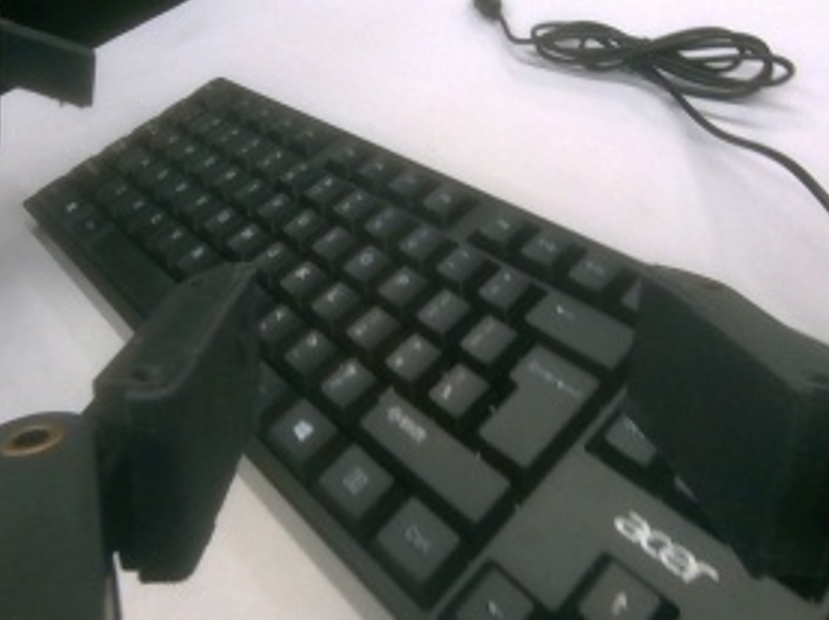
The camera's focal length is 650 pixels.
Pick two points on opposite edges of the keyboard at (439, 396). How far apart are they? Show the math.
Physical span ≈ 12.5 cm
Edge pixels: (304, 519), (605, 247)
Apparent span = √((605 − 304)² + (519 − 247)²) = 406 px
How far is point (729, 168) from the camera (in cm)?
25.6
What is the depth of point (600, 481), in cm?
16.1
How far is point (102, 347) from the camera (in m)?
0.260
